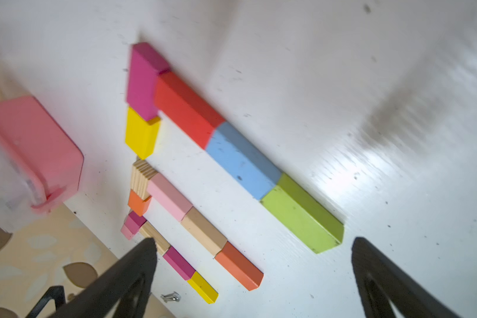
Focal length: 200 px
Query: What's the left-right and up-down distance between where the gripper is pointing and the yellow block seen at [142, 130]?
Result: 0.107 metres to the left and 0.009 metres up.
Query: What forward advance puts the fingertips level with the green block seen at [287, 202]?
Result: About 0.047 metres along the axis.
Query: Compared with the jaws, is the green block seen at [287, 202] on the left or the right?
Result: My answer: right.
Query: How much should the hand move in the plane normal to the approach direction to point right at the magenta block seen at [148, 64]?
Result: Aligning the claw with the magenta block seen at [148, 64] in the gripper's frame takes 0.078 metres to the left and 0.068 metres up.
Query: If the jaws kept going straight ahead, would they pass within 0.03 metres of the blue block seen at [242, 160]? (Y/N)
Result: Y
